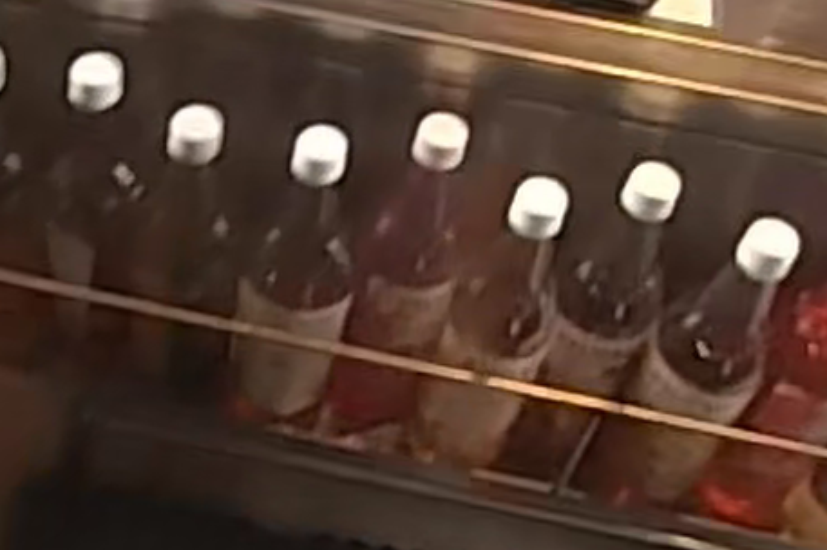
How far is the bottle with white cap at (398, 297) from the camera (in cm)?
99.1
